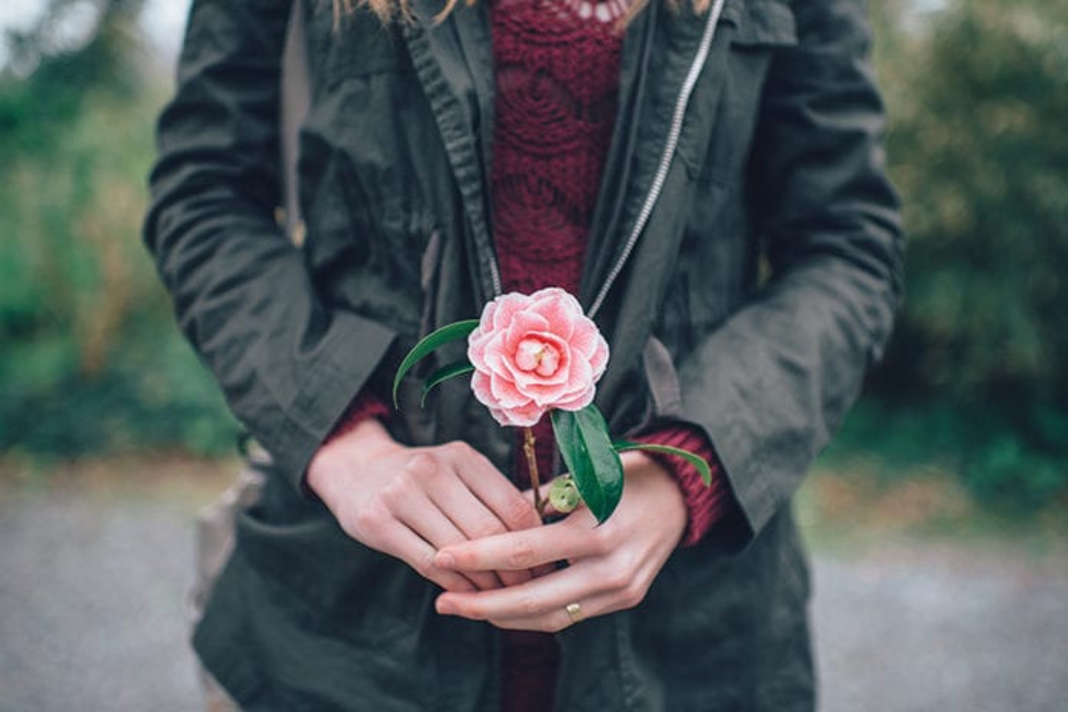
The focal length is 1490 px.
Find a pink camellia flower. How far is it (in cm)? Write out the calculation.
Pixel: (534, 356)
Endpoints: (474, 395), (591, 321)
Size in the image = √((591 - 474)² + (395 - 321)²) = 138 px
Real size ≈ 8.0 cm
Distance from the camera = focal length · real size / size in the image = 1490 · 8.0 / 138 = 86.4 cm
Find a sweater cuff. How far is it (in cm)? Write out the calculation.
Pixel: (691, 479)
Endpoints: (672, 425), (711, 528)
Size in the image = √((711 - 672)² + (528 - 425)²) = 110 px
Real size ≈ 7.5 cm
Distance from the camera = focal length · real size / size in the image = 1490 · 7.5 / 110 = 101.6 cm
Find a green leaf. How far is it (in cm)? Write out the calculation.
Pixel: (590, 458)
Endpoints: (573, 412), (611, 513)
Size in the image = √((611 - 573)² + (513 - 412)²) = 108 px
Real size ≈ 6.4 cm
Distance from the camera = focal length · real size / size in the image = 1490 · 6.4 / 108 = 88.3 cm
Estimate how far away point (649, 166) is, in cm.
104.1
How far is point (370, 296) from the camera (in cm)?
108.7
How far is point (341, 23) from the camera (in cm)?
107.2
